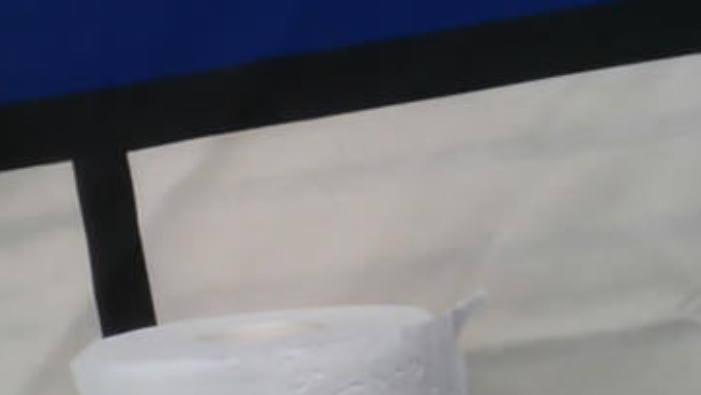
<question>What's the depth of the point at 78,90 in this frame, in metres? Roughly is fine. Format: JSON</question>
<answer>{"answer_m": 0.34}</answer>
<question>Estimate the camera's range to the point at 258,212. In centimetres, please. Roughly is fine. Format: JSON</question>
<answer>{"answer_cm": 34}</answer>
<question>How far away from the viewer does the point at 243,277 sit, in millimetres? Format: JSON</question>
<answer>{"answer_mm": 337}</answer>
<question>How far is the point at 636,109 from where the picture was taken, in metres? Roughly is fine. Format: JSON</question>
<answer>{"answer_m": 0.35}</answer>
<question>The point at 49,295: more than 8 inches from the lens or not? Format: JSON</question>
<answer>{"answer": true}</answer>
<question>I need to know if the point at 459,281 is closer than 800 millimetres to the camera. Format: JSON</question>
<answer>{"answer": true}</answer>
